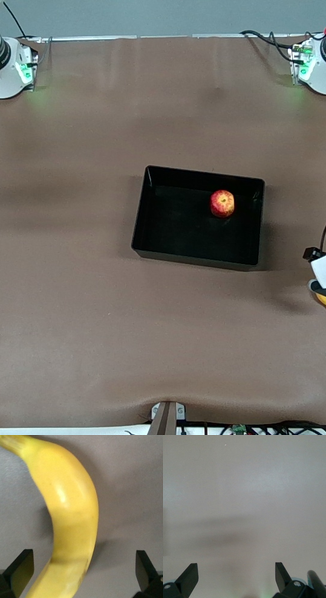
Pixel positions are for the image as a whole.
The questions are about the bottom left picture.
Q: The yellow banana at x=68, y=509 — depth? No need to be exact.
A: About 5 inches
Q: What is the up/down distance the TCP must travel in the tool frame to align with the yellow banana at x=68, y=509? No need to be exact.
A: Up by 2 inches
